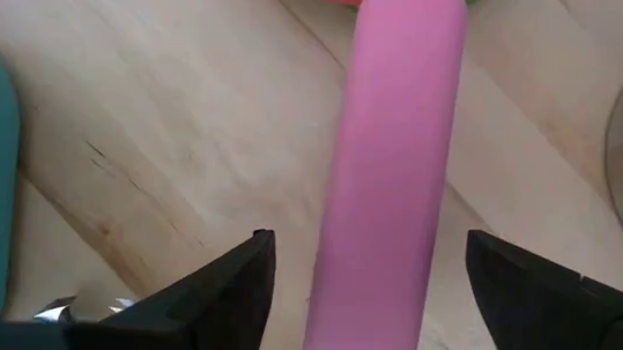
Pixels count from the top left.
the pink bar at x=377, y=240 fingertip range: 2.3cm
